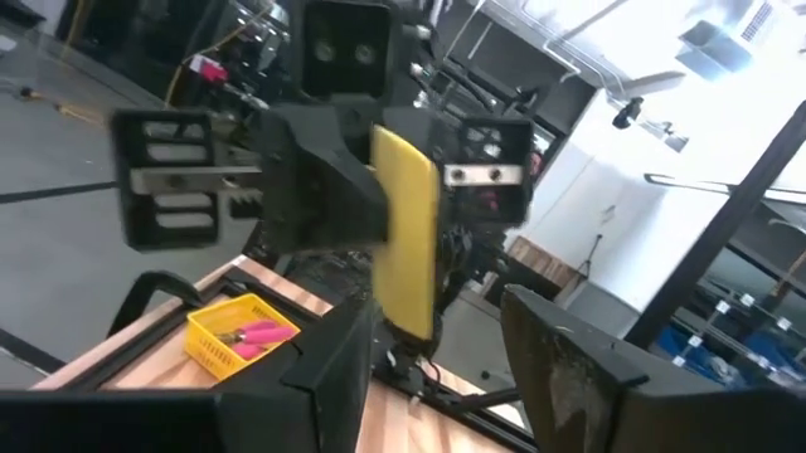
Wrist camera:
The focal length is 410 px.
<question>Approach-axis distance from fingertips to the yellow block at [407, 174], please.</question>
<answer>1.1 cm.</answer>
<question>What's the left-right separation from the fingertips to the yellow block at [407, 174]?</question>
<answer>1.0 cm left.</answer>
